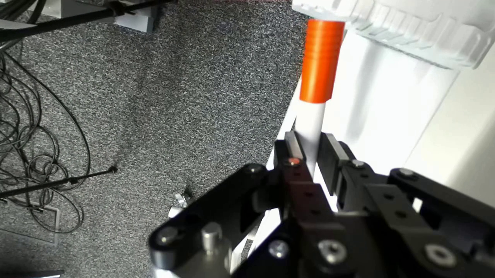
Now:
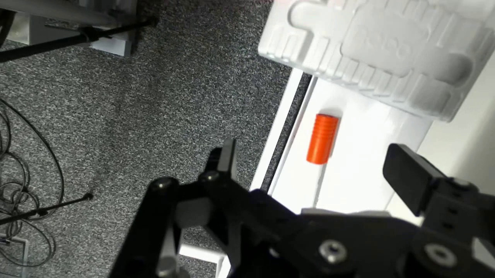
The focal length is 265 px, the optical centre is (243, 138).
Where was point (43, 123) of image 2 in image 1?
[70, 98]
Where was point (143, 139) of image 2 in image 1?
[164, 115]
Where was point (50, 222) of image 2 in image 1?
[78, 193]
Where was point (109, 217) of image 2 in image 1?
[132, 189]
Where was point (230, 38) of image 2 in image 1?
[250, 14]
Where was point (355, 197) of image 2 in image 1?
[377, 150]
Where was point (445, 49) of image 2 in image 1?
out of view
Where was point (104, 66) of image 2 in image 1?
[127, 42]
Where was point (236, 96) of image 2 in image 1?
[255, 73]
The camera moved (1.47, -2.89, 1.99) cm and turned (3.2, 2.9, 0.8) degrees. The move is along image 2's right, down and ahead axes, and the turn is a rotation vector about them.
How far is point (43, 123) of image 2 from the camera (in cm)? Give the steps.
Match in image 1: (70, 98)
Lens distortion: small
Corrected for the turn = (70, 98) rotated by (-3.2, -2.9, -0.8) degrees = (51, 114)
Parallax in y = 114 - 123 = -9 px, too small to triangulate
Depth ~ 91.9 cm
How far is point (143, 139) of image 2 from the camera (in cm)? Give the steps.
Match in image 1: (164, 115)
Lens distortion: small
Corrected for the turn = (164, 115) rotated by (-3.2, -2.9, -0.8) degrees = (149, 131)
Parallax in y = 131 - 139 = -8 px, too small to triangulate
Depth ~ 94.0 cm
